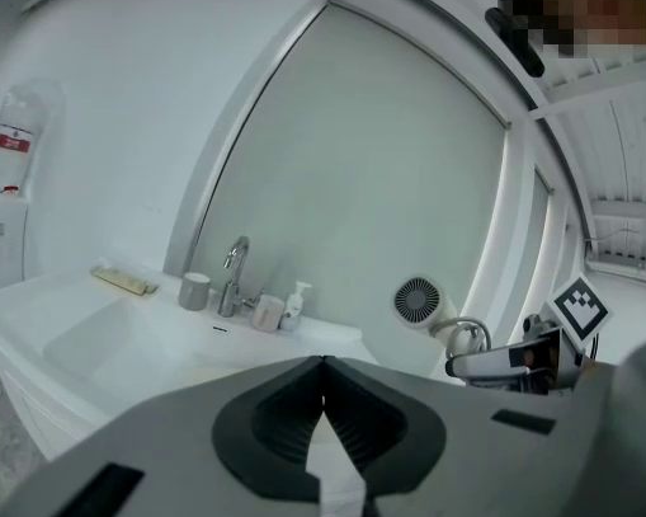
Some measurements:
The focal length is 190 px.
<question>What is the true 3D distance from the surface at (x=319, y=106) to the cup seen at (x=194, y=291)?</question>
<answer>0.894 m</answer>
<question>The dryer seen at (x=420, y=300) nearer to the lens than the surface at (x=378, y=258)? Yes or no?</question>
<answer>yes</answer>
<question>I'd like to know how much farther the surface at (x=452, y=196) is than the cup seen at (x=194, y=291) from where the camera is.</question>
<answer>0.486 m</answer>
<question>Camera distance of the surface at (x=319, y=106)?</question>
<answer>0.736 m</answer>
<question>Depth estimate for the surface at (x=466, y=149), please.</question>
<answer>0.959 m</answer>
